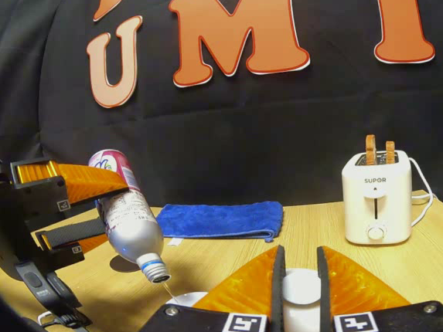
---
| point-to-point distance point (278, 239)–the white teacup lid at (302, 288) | 41.4 centimetres |
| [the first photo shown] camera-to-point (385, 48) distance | 40.1 centimetres |
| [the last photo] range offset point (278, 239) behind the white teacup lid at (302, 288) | 39.1 centimetres |
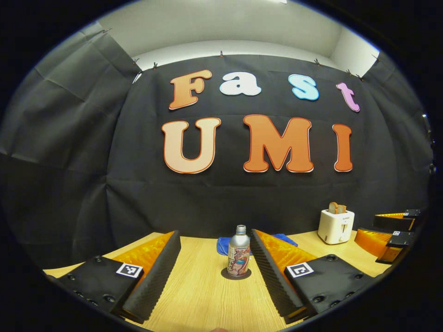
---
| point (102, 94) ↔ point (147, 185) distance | 80.5 centimetres |
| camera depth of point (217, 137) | 74.2 centimetres |
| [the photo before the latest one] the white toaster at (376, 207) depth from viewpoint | 33.5 centimetres |
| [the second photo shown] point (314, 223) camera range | 66.4 centimetres |
